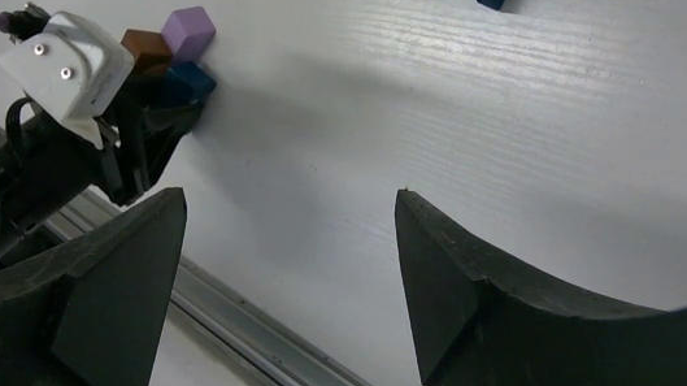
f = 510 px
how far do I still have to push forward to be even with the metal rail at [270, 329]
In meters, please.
0.058 meters

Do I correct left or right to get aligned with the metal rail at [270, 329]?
left

